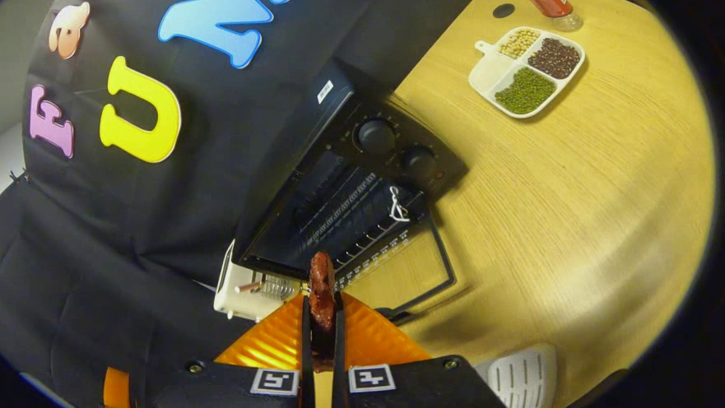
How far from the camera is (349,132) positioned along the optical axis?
242 millimetres

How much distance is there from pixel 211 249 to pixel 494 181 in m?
0.926

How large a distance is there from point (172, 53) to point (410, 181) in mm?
598

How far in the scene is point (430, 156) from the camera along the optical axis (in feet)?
0.906

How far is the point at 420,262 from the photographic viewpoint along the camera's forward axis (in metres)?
0.322

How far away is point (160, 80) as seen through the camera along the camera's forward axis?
1.395 ft

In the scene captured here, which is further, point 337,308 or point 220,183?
point 220,183

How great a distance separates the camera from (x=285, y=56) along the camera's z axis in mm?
453

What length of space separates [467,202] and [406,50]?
402 mm

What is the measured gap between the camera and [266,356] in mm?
76

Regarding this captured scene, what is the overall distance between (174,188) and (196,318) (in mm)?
788

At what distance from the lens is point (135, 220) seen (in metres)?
0.687

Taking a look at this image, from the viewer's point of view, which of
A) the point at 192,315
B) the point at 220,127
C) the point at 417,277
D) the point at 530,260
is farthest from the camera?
the point at 192,315

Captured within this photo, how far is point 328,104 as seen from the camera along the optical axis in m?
0.246

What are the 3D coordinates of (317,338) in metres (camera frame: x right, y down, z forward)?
(-0.018, 0.070, 0.106)

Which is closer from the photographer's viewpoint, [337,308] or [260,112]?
[337,308]

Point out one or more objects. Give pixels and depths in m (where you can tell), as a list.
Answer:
- lowered door (423, 270): 0.313 m
- open oven (357, 185)

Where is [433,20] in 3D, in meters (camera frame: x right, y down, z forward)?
(0.173, -0.429, 0.418)
